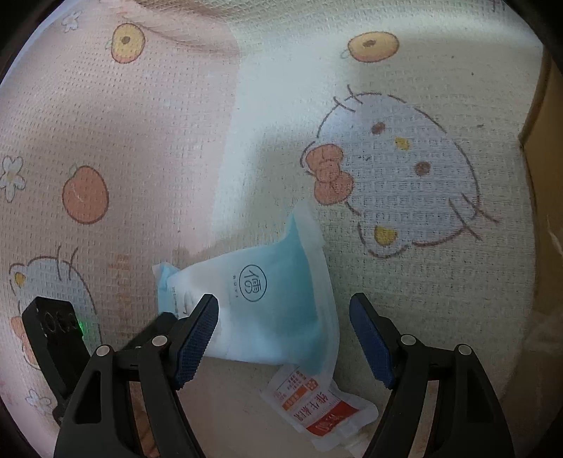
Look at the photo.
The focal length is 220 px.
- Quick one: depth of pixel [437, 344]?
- 9 centimeters
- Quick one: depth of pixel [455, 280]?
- 9 centimeters
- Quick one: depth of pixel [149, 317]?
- 24 centimeters
